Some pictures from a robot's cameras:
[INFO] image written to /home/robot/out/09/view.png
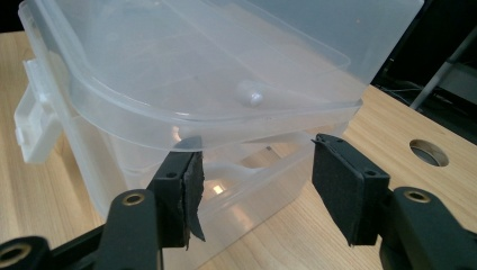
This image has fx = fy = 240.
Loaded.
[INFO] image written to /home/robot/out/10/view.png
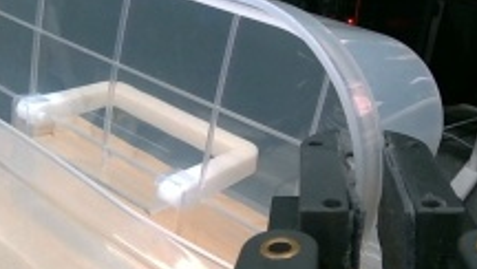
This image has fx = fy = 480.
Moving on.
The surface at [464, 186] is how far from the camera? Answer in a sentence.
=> Its depth is about 1439mm.
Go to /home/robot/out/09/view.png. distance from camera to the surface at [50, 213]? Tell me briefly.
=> Approximately 210mm.
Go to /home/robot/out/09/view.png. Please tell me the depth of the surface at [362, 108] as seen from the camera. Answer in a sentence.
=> I'd estimate 380mm.
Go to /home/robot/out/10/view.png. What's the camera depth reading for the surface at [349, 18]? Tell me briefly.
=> Roughly 1887mm from the viewpoint.
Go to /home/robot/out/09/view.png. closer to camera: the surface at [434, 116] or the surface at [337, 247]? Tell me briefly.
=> the surface at [337, 247]
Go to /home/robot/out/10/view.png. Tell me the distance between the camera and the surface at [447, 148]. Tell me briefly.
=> 1643mm, roughly.
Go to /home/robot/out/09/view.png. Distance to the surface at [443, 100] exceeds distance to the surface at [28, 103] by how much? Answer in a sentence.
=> That's about 1389mm.
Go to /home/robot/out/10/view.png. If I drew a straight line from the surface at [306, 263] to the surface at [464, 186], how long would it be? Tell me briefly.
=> Just about 1554mm.
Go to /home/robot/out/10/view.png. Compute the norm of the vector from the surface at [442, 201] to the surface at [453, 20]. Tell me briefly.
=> Roughly 1793mm in a straight line.
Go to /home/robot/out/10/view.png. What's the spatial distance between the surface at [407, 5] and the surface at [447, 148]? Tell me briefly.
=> Just about 545mm.
